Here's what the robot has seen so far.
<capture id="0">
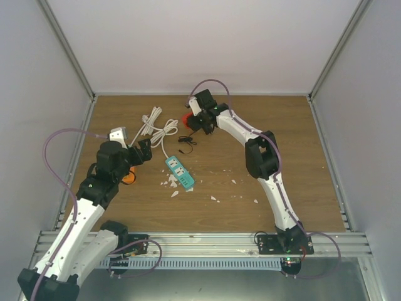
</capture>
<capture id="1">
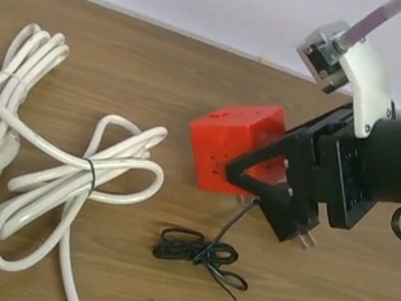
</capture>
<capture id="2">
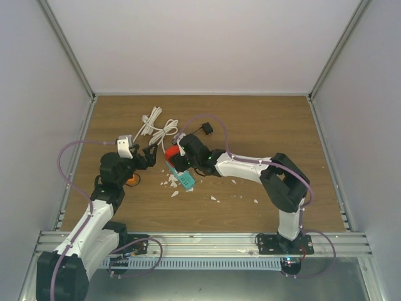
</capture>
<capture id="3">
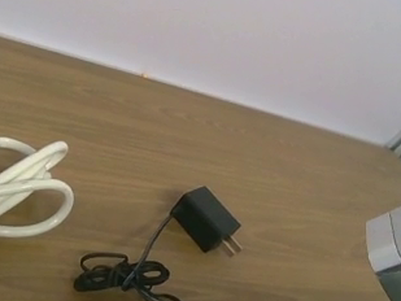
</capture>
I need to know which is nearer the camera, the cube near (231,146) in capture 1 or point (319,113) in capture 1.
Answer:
the cube near (231,146) in capture 1
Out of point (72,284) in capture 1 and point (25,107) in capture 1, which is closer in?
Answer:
point (72,284) in capture 1
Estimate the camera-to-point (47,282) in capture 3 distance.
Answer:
32.0 centimeters
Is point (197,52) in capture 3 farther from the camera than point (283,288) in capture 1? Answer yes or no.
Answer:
yes
